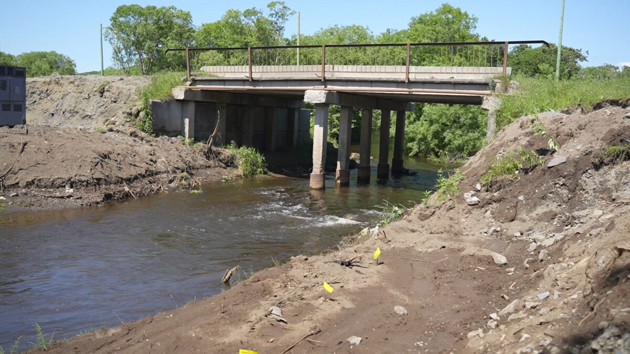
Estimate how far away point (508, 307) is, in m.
5.730
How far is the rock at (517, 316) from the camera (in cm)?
546.5
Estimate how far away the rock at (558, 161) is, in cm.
906.2
